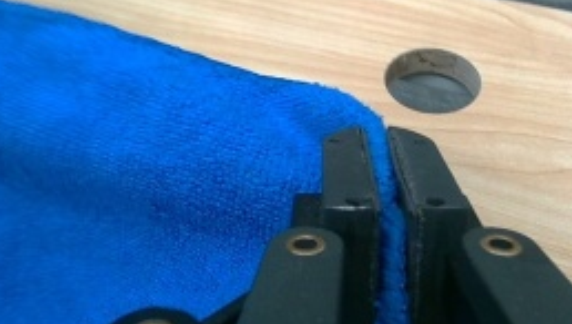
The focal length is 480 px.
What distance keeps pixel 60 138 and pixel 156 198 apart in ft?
0.132

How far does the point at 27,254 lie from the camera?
0.177 m

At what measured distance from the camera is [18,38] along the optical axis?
0.546 ft

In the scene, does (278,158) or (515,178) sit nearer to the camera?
(278,158)

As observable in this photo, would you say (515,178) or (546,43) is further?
(546,43)

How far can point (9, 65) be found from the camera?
16.4 cm

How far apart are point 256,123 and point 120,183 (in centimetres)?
4.5

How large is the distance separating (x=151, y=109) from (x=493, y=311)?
12.2 centimetres

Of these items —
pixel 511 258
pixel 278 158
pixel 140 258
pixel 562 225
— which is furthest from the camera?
pixel 562 225

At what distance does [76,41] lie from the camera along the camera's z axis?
16.5cm

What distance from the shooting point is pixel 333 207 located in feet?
0.249

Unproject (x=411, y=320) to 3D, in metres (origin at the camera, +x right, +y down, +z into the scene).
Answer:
(0.021, 0.027, 0.081)

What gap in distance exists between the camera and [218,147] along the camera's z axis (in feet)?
0.455

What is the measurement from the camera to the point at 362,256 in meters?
0.077

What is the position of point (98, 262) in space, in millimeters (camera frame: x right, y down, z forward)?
(-60, 32, 163)

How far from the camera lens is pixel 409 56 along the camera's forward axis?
260 millimetres

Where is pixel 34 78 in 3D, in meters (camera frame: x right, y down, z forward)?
(-0.081, -0.027, 0.162)

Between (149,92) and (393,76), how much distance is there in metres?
0.145

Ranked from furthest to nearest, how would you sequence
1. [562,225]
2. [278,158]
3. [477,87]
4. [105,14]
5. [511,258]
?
[105,14] → [477,87] → [562,225] → [278,158] → [511,258]

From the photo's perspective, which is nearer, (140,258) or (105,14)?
(140,258)

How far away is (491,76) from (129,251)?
7.56 inches

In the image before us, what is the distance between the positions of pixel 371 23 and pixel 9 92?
193 millimetres

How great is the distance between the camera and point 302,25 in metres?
0.286
